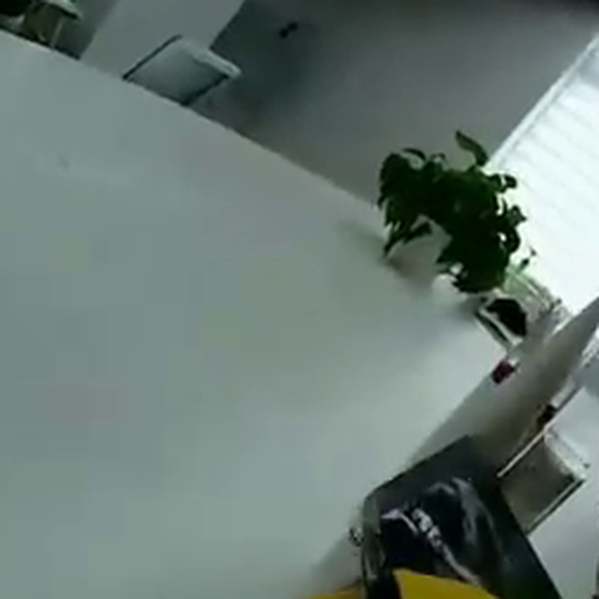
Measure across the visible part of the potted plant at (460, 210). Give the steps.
Actual size ~ 35.6 cm
Opposite edges: (382, 170), (519, 241)
Size in pixels = sqrt((519 - 382)**2 + (241 - 170)**2) = 154 px
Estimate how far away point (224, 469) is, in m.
0.244
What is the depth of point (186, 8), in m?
2.222
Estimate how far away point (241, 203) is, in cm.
67.3
